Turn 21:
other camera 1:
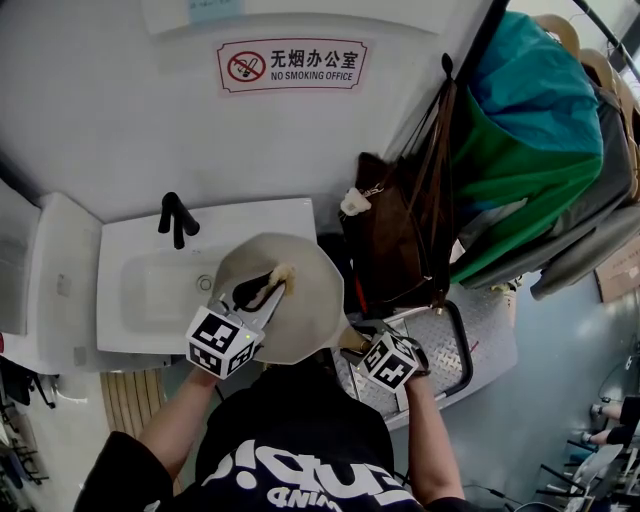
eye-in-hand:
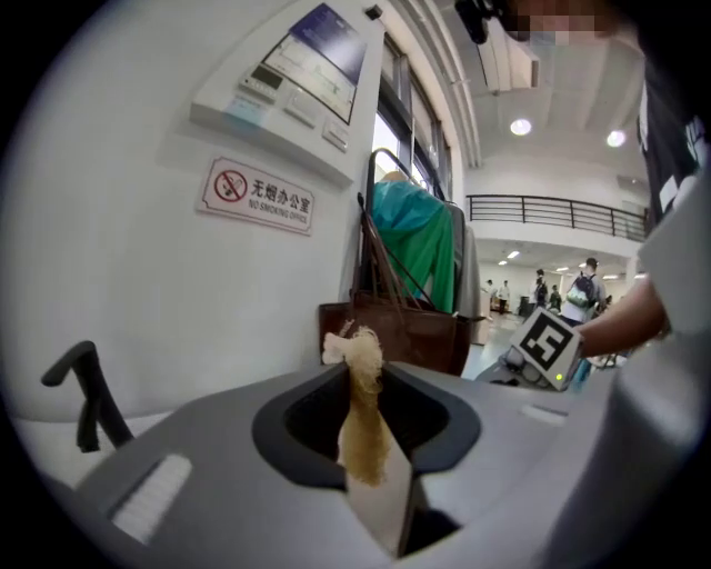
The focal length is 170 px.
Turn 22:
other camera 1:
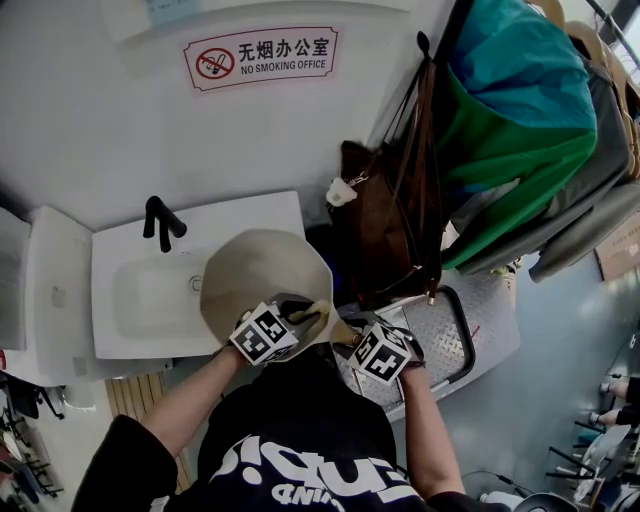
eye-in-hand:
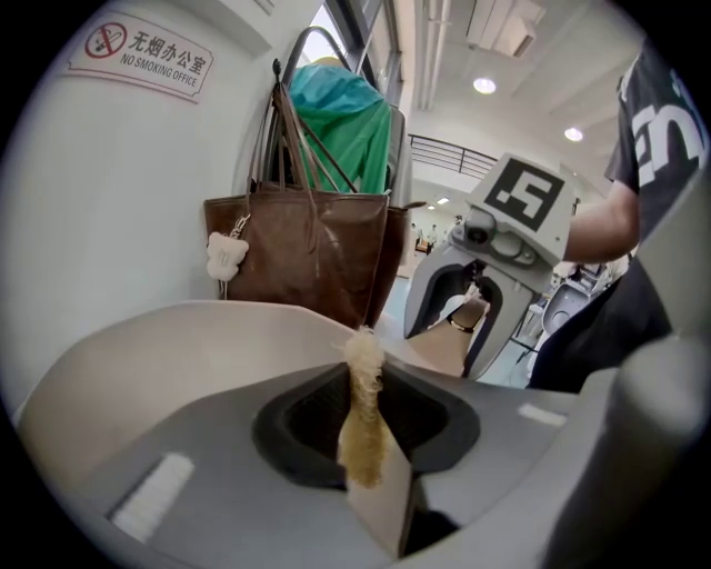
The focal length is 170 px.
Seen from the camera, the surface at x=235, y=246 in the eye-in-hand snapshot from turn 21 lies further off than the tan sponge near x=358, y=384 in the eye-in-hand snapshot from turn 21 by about 17.3 centimetres.
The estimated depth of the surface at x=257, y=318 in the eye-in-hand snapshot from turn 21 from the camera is 32.4 centimetres.
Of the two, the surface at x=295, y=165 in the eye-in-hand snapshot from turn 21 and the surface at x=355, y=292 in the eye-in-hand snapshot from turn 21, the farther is the surface at x=355, y=292 in the eye-in-hand snapshot from turn 21.
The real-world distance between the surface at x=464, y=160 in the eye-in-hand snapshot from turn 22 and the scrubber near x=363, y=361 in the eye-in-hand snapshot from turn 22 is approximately 433.9 centimetres.
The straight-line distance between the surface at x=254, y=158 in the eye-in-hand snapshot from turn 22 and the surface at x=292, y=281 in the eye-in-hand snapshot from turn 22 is 28.1 centimetres.
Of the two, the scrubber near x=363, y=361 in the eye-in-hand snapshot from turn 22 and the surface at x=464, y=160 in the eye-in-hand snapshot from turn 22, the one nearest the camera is the scrubber near x=363, y=361 in the eye-in-hand snapshot from turn 22.
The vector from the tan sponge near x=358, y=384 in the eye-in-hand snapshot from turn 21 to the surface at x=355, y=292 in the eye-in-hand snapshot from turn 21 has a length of 37.3 centimetres.
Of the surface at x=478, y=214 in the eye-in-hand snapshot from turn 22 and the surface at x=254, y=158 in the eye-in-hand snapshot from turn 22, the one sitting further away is the surface at x=254, y=158 in the eye-in-hand snapshot from turn 22.
